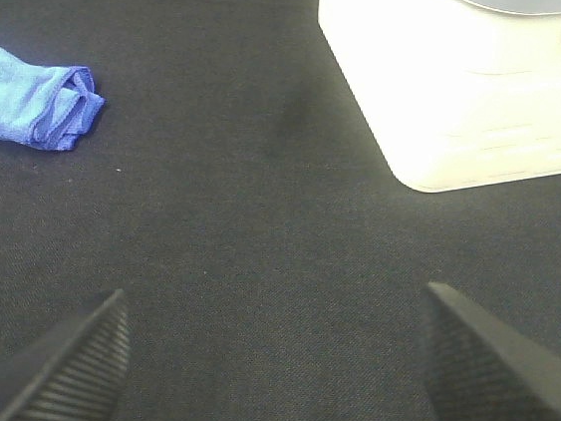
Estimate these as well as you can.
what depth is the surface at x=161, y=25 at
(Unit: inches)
About 23.6 inches
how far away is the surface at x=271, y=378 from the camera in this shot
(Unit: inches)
About 14.0 inches
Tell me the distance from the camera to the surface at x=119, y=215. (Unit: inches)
About 17.0 inches
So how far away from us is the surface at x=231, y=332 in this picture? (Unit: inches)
About 14.7 inches
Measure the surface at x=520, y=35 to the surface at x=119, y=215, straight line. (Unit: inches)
About 13.0 inches
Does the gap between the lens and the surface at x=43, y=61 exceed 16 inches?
Yep
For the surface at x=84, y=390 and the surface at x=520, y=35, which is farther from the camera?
The surface at x=520, y=35
